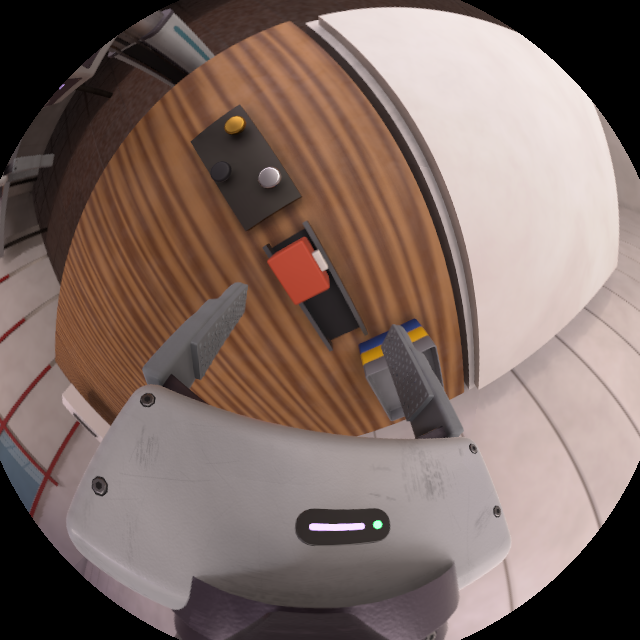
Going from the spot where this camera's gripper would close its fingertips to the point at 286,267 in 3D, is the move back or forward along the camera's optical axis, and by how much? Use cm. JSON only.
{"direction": "forward", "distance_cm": 13.7}

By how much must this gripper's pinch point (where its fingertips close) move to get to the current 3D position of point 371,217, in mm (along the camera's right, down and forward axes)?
(89, -175, 179)

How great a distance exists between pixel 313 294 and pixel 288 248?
75mm

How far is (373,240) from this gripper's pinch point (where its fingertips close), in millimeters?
260

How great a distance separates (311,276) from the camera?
289mm

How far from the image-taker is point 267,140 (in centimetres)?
25.8

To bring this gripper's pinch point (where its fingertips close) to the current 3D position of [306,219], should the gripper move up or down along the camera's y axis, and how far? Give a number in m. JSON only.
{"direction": "up", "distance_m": 0.170}

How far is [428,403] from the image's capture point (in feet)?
0.294

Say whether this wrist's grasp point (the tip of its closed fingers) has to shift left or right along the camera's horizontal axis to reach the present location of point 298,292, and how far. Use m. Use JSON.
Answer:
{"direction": "left", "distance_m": 0.030}

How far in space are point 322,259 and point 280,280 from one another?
0.066 m

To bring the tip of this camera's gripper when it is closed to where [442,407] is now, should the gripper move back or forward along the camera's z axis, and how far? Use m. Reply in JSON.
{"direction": "back", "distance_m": 0.066}

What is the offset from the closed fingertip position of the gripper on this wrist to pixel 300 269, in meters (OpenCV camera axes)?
(-0.026, -0.068, 0.138)

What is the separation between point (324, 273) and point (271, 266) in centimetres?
7.9

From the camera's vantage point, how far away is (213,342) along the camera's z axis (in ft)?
0.299

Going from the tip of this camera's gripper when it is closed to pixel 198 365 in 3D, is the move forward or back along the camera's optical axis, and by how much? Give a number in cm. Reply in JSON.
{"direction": "back", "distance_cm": 6.7}

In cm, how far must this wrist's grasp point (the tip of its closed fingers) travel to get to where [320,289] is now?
15.8

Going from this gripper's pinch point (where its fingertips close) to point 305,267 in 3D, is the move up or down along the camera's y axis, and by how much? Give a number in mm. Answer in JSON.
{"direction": "up", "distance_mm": 71}

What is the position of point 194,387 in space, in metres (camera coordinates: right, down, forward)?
(-0.383, 0.206, 0.541)

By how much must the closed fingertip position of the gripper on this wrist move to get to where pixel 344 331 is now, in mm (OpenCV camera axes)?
(51, 25, 282)

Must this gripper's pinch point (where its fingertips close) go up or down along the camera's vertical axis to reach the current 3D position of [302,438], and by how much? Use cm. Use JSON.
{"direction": "down", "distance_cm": 2.8}
